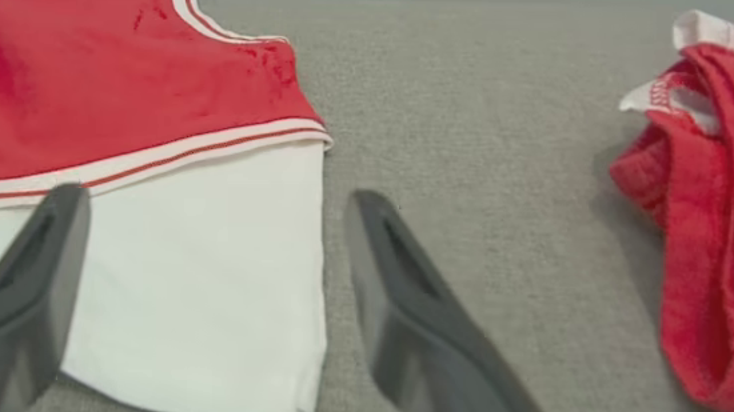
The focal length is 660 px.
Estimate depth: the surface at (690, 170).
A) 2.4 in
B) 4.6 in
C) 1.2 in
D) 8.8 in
D) 8.8 in
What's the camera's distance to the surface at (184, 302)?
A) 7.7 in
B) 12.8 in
A) 7.7 in
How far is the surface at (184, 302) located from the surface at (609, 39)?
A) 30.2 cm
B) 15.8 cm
A) 30.2 cm
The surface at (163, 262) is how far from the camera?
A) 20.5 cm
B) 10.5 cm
A) 20.5 cm
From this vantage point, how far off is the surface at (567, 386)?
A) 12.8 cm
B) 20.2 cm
B) 20.2 cm
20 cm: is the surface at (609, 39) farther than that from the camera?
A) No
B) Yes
B) Yes
